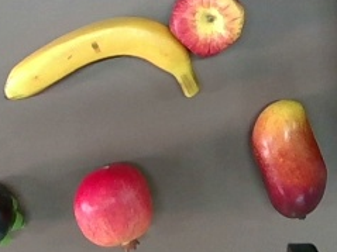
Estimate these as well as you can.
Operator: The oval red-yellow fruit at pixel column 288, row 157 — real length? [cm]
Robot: Around 11.7 centimetres
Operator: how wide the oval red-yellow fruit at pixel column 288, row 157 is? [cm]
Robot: Around 6.2 centimetres
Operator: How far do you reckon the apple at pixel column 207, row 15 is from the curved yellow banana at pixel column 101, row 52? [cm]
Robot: Around 10.7 centimetres
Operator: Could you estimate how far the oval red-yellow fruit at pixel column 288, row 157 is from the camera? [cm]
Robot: Around 52.9 centimetres
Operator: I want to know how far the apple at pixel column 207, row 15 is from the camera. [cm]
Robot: Around 49.1 centimetres
